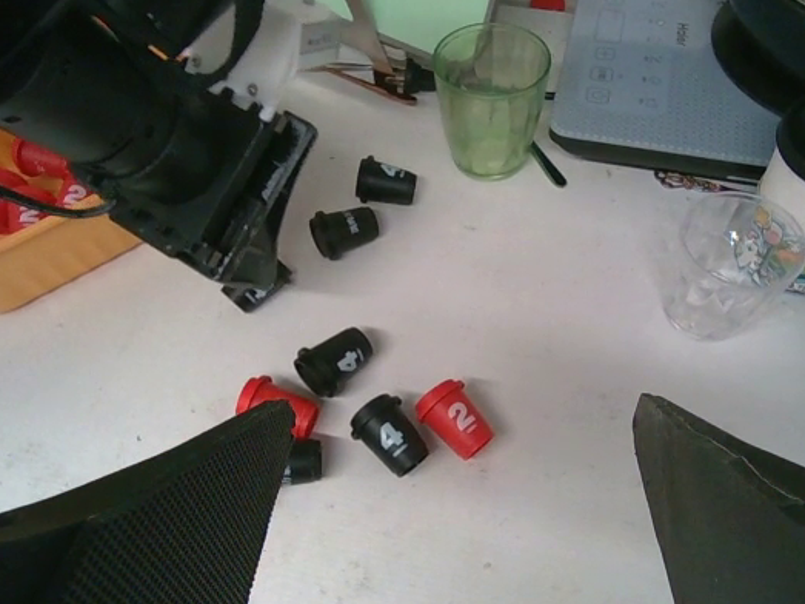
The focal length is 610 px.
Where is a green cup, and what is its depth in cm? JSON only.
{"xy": [491, 65], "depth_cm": 45.8}
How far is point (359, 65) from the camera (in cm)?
54.6
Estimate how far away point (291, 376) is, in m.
0.399
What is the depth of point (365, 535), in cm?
34.7
